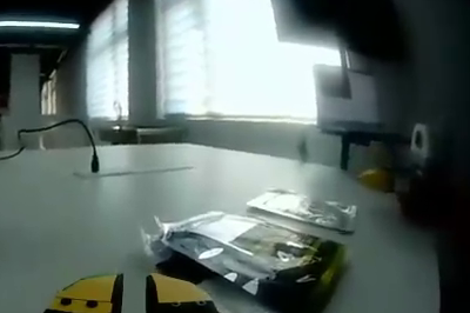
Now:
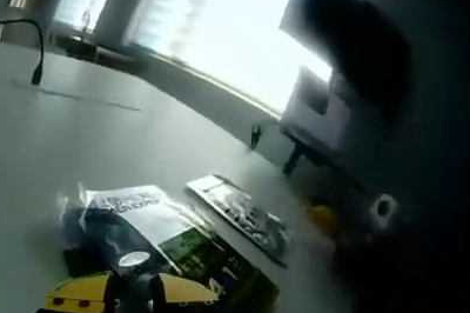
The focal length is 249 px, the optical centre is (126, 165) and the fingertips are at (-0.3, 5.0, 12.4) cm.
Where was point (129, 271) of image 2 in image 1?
[209, 261]
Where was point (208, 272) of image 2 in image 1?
[275, 248]
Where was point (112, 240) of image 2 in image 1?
[190, 247]
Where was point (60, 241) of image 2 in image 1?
[152, 259]
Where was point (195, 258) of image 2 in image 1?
[262, 243]
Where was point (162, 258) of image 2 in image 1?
[234, 249]
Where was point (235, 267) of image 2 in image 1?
[300, 241]
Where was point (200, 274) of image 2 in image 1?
[269, 250]
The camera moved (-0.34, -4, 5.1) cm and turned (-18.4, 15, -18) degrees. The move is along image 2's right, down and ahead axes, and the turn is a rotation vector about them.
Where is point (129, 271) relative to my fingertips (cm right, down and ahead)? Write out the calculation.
Match in image 1: (209, 261)
Lens distortion: large, but it has little effect on this depth
Without the rotation = (209, 261) rotated by (18.4, -15, 18) degrees = (120, 184)
Parallax in y = 184 − 271 = -87 px
Pixels from centre = 184 − 165 = 19 px
Depth = (focal length × move down − pixels from centre × move ahead) ÷ parallax = (249 × (-4) − 19 × 5.1) ÷ (-87) = (-996 − 96.9) ÷ (-87) = -1092.9 ÷ (-87) = 12.6 cm
Right of the camera ≈ 0.2 cm
Down from the camera ≈ 5.7 cm
Offset = (right, down, depth) − fingertips = (0.2, 5.7, 12.6) − (-0.3, 5.0, 12.4) = (0.5, 0.7, 0.2) cm
Would the fingertips close on that exact spot? yes
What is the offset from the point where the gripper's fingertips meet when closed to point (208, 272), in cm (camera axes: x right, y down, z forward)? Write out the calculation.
Match in image 1: (275, 248)
Lens distortion: too large to triangulate
Depth by eye ≈ 15.2 cm
Right of the camera ≈ 5.6 cm
Down from the camera ≈ 7.3 cm
Offset = (right, down, depth) − fingertips = (5.6, 7.3, 15.2) − (-0.3, 5.0, 12.4) = (5.9, 2.3, 2.8) cm
Would the fingertips close on that exact spot? no
